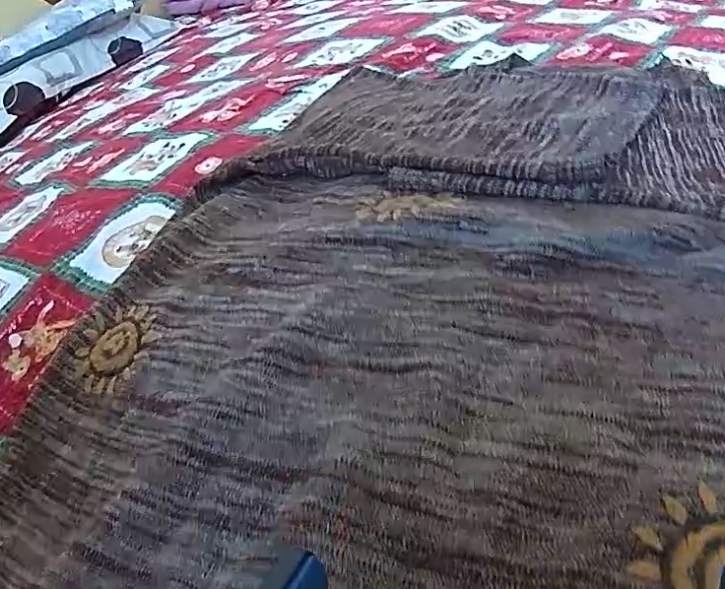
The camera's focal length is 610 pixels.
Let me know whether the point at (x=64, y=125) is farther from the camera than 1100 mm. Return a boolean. False
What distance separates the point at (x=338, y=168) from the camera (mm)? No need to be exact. The camera is 354 mm from the point at (x=338, y=168).
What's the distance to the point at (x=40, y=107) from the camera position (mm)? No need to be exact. Roughly 854 mm from the viewpoint.
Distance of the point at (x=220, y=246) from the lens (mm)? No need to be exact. Roughly 322 mm from the viewpoint.
